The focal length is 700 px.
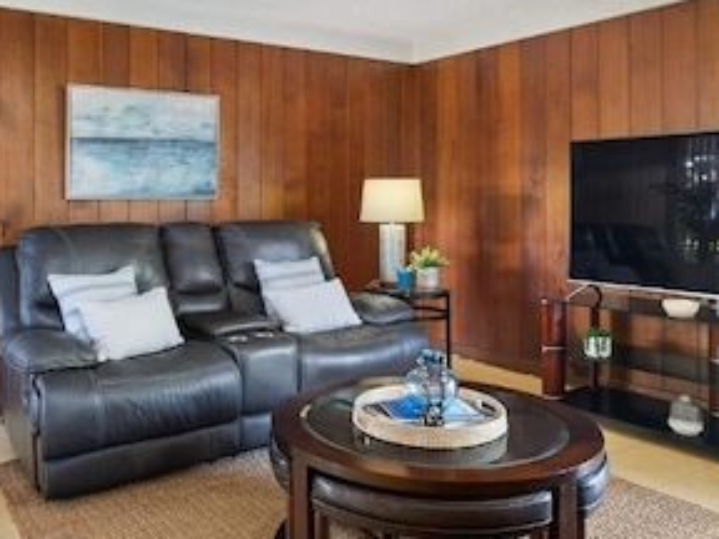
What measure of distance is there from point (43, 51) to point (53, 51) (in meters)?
0.06

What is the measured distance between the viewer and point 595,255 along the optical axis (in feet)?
14.1

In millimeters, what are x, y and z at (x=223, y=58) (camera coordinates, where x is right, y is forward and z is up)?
(-925, 4530, 1427)

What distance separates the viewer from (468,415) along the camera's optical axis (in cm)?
234

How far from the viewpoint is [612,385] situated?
4432 millimetres

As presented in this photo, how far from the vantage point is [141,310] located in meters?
3.30

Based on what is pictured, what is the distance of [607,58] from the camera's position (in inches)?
173

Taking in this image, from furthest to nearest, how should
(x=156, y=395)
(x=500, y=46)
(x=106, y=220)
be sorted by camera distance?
1. (x=500, y=46)
2. (x=106, y=220)
3. (x=156, y=395)

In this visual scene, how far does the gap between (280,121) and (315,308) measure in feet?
5.39

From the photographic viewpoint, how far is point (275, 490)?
3.06 metres

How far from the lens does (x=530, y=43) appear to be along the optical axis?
4772mm

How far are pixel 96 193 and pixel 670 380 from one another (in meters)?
3.45

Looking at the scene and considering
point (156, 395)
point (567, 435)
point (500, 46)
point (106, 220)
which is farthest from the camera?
point (500, 46)

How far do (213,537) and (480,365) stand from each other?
2.99 m

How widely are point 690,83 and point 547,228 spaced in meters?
1.21

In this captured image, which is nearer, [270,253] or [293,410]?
[293,410]

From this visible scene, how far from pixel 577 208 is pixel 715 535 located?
2.00 metres

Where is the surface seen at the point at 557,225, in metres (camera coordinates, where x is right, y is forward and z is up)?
(1.25, 4.75, 0.31)

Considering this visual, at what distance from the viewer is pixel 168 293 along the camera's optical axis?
3.83 meters

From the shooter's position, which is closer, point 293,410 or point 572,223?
point 293,410

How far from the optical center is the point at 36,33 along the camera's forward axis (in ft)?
12.3

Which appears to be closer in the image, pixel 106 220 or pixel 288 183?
pixel 106 220

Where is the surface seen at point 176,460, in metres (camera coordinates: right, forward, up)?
(-0.82, 3.09, -0.82)
